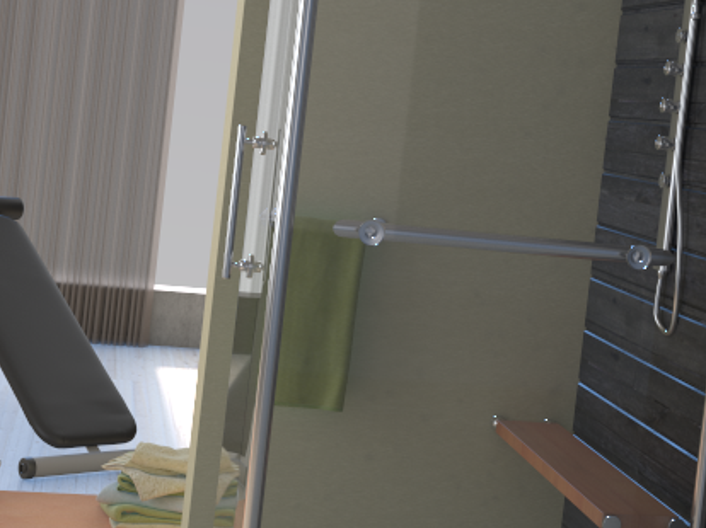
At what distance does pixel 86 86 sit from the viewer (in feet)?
22.9

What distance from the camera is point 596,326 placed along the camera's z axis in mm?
2705

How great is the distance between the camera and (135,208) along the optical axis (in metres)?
7.05

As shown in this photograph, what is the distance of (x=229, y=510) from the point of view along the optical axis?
9.55ft

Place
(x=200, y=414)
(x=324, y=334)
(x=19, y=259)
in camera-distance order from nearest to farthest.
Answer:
(x=324, y=334), (x=200, y=414), (x=19, y=259)

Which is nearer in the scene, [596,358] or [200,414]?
[596,358]

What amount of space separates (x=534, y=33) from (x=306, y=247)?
1.80 ft

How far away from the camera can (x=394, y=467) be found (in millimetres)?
2677

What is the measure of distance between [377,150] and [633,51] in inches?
19.5

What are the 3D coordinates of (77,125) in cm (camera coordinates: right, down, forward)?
(-124, -63, 697)

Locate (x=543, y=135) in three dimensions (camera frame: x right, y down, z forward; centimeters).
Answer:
(34, -23, 265)

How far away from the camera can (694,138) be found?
2692 millimetres

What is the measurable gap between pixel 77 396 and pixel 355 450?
2.44 meters

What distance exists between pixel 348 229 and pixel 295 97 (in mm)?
243

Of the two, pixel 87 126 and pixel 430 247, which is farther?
pixel 87 126

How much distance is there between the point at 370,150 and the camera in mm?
2601

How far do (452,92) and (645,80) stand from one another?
0.35 metres

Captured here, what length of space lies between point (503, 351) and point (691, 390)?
1.20 ft

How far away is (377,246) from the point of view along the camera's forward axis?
2624 mm

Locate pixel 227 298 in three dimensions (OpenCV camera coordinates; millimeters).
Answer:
(-280, 77, 3451)

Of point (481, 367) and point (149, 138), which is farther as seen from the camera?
point (149, 138)

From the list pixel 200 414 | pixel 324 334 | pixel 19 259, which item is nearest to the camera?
pixel 324 334

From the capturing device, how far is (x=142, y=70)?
6.98 m
